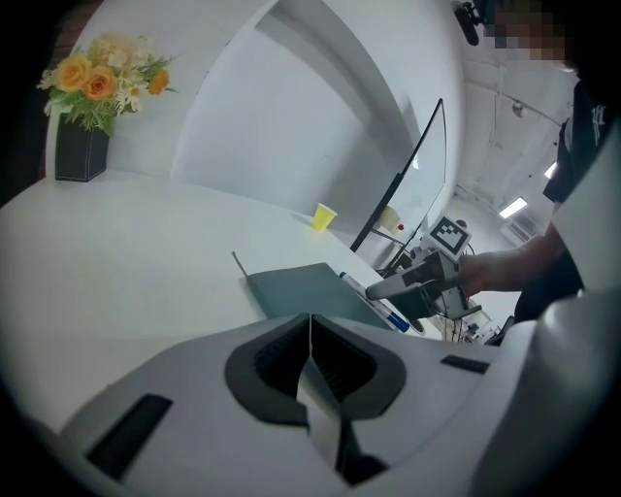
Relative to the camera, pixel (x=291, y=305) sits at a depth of 15.6 centimeters.
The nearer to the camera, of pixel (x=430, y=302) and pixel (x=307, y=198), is pixel (x=430, y=302).
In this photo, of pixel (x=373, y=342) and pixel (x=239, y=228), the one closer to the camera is pixel (x=373, y=342).
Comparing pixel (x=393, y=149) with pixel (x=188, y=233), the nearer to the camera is pixel (x=188, y=233).
